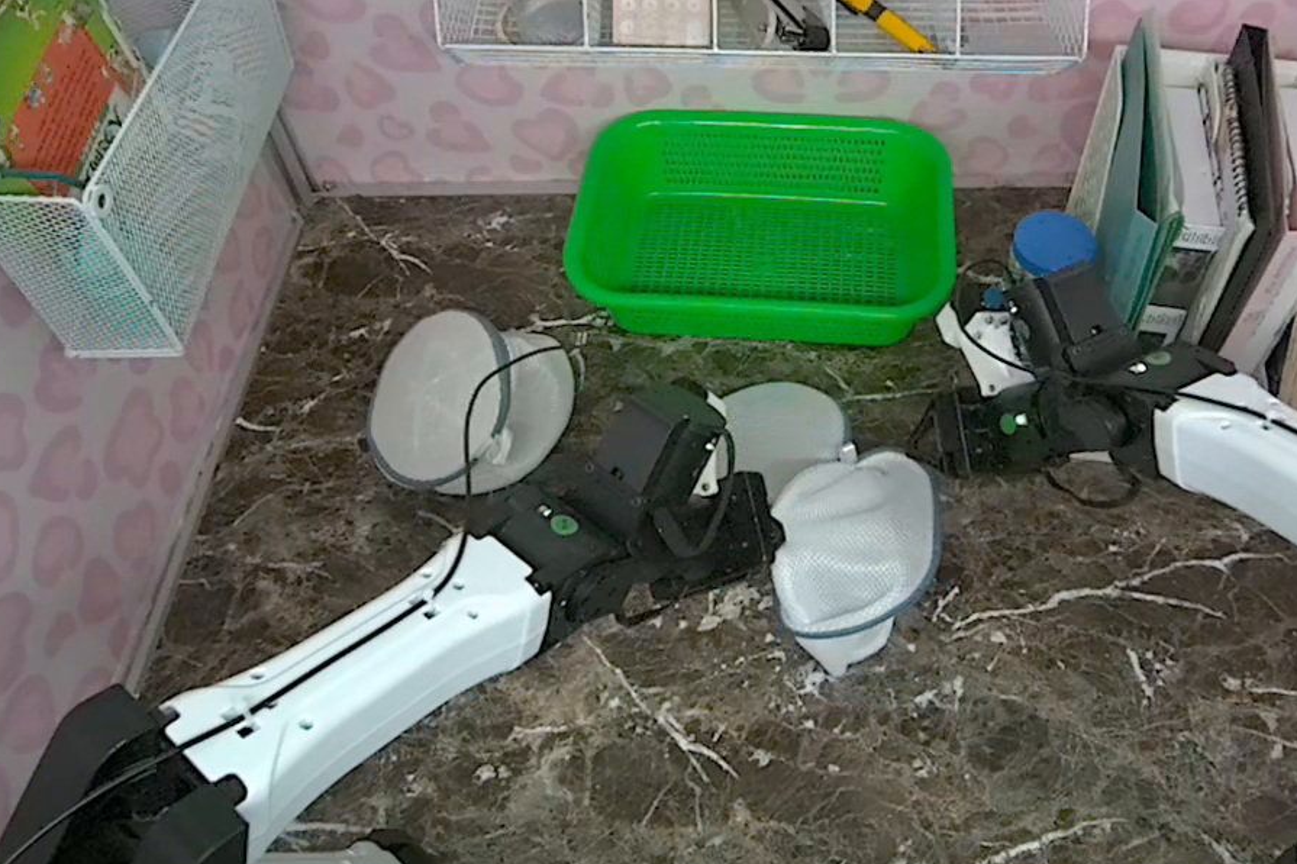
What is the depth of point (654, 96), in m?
1.184
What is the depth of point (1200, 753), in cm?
84.3
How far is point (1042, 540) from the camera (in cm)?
96.0
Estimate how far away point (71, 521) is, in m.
0.881
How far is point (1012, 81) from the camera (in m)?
1.174
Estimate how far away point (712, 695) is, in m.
0.874
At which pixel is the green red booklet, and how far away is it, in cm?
(44, 64), 74.8 cm
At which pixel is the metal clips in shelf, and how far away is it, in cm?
(803, 28), 93.3 cm
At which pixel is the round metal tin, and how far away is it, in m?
(544, 18), 0.947 m
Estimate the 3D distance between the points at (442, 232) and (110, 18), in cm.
44.1
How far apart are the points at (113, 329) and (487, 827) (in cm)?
46.2
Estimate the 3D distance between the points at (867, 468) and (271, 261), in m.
0.736
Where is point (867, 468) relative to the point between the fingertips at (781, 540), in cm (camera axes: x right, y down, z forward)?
7.4, -3.7, 9.5
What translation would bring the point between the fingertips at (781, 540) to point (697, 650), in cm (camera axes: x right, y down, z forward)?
-6.8, 10.8, 7.1
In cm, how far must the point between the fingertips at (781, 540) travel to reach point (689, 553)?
16.6
